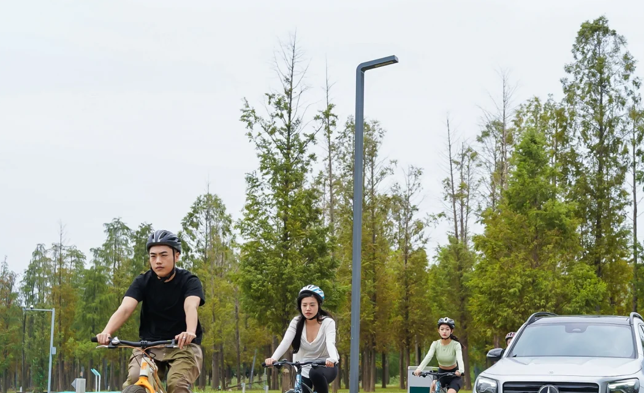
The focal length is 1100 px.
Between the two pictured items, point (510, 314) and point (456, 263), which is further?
point (456, 263)

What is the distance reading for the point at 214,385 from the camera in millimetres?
73065

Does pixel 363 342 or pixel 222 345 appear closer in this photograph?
pixel 363 342

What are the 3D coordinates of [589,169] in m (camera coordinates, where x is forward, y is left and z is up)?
(50.12, -12.35, 1.27)

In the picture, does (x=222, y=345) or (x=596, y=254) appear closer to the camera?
(x=596, y=254)

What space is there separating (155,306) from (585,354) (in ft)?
22.2

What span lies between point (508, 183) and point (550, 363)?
31.1 m

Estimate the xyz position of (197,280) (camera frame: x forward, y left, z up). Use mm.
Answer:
(8653, 971, -656)

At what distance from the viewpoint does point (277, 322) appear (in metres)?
35.9

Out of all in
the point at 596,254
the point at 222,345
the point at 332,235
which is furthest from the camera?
the point at 222,345

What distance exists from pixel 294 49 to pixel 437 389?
2297 centimetres

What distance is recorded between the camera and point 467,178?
53.8 meters

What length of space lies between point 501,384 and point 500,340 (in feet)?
118

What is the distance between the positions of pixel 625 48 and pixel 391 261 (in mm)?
15413

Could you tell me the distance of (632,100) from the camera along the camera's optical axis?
168 feet

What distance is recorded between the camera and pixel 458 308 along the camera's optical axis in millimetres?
53188

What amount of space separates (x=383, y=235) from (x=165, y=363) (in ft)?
146

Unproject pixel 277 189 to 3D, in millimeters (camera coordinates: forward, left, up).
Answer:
(35247, 1401, 221)

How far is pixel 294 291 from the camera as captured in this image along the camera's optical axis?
34.8m

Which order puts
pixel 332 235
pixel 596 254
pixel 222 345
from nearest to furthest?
pixel 332 235 → pixel 596 254 → pixel 222 345

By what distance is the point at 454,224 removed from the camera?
54771mm

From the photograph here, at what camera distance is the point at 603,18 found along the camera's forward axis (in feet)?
170

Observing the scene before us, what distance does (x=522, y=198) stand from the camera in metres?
42.0
